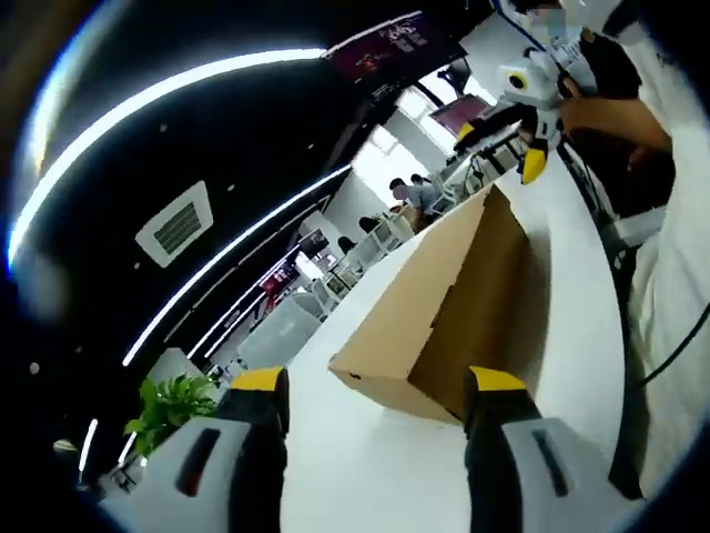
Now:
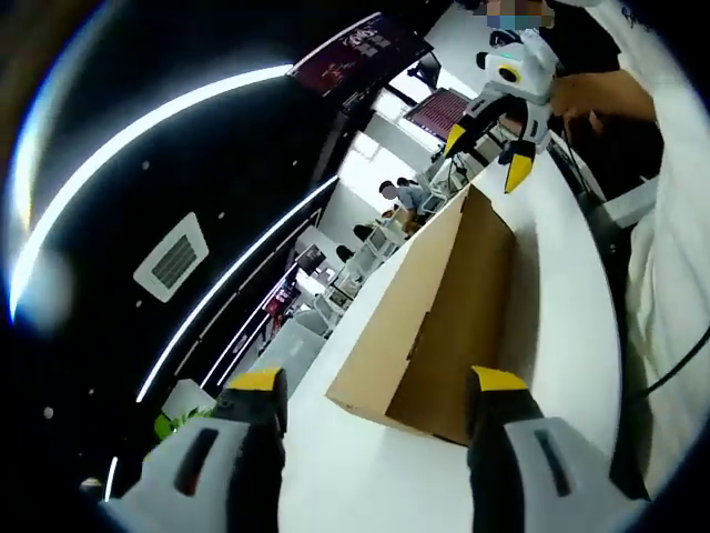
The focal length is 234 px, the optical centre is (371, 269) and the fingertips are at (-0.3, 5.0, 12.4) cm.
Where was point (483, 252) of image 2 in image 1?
[498, 249]
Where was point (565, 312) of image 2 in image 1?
[573, 313]
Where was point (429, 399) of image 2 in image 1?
[444, 374]
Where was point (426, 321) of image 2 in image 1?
[444, 305]
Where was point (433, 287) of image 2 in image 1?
[451, 272]
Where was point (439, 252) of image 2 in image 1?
[459, 240]
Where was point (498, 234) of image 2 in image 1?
[513, 235]
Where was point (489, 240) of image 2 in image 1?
[505, 239]
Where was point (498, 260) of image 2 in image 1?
[511, 259]
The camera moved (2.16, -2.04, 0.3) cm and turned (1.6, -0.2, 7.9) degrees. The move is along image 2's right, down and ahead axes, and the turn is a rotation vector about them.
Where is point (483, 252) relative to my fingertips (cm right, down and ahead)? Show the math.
In image 1: (498, 249)
Lens distortion: too large to triangulate
Depth ≈ 23.7 cm
Right of the camera ≈ 12.3 cm
Down from the camera ≈ -1.9 cm
Offset = (right, down, depth) − fingertips = (12.3, -1.9, 23.7) − (-0.3, 5.0, 12.4) = (12.6, -6.9, 11.3) cm
Is that point where the fingertips would close? no
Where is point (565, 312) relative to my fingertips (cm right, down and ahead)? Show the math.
In image 1: (573, 313)
Lens distortion: too large to triangulate
Depth ≈ 14.7 cm
Right of the camera ≈ 16.6 cm
Down from the camera ≈ 3.7 cm
Offset = (right, down, depth) − fingertips = (16.6, 3.7, 14.7) − (-0.3, 5.0, 12.4) = (16.9, -1.3, 2.3) cm
Is that point where the fingertips would close? no
